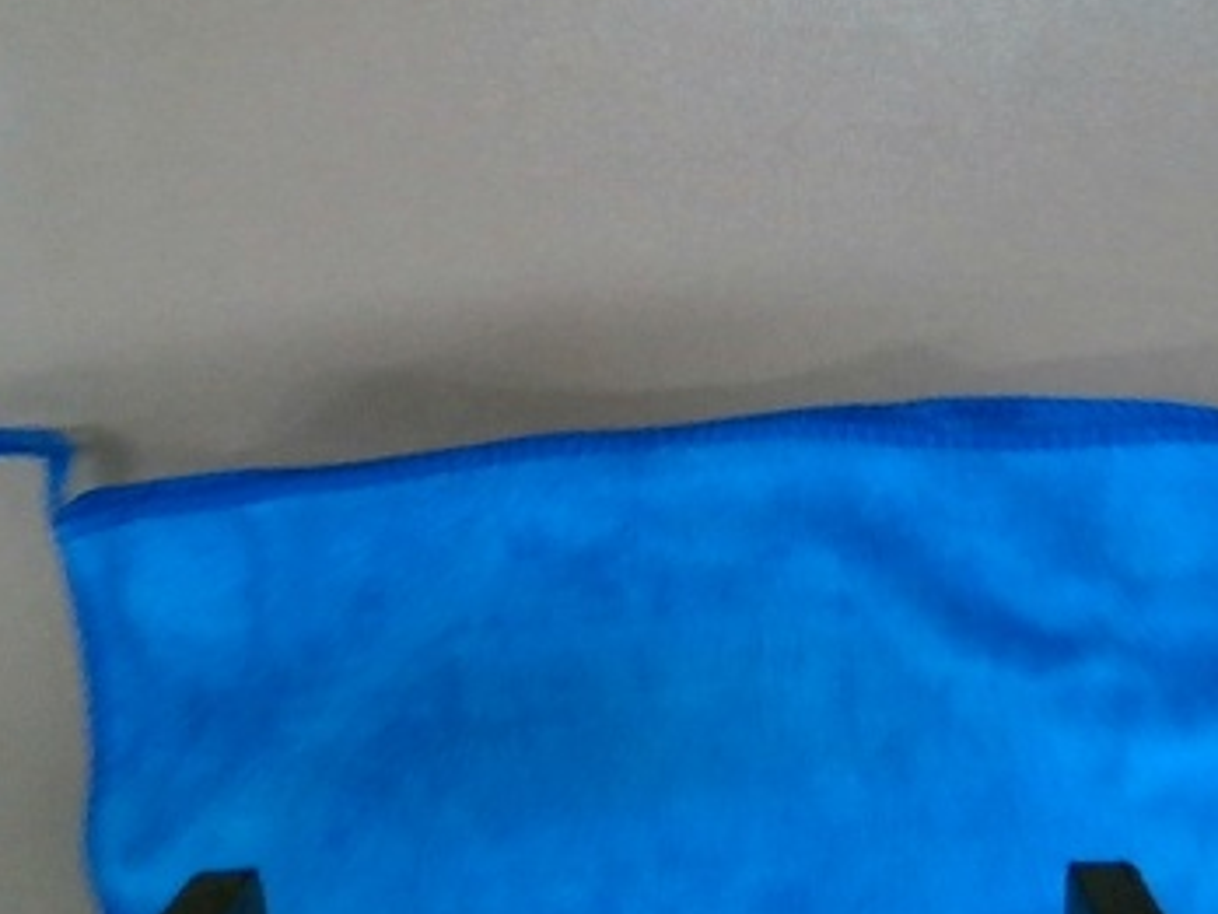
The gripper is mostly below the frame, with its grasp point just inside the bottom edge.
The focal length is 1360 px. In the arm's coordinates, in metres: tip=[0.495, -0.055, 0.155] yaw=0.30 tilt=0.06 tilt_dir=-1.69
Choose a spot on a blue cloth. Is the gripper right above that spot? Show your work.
Blue cloth: at (722, 716)
Going straight down, the gripper lands at: (720, 548)
Error right in the picture ≈ 0.000 m
Error up in the picture ≈ -0.040 m
Picture right, in the arm's axes = (cos(yaw), sin(yaw)) = (cos(0.30), sin(0.30)) = (0.955, 0.296)
Picture up, in the arm's axes = (-sin(yaw), cos(yaw)) = (-0.296, 0.955)
Move = error right · picture right + error up · picture up = 0.000 · (0.955, 0.296) + (-0.040) · (-0.296, 0.955) = (0.012, -0.038) m
New position = tip + move = (0.495, -0.055) + (0.012, -0.038) = (0.507, -0.093) m
Distance to move = √(0.012² + (-0.038)²) = 0.040 m
Lined up (within 0.02 m)? 0.040 ≥ 0.02, so no
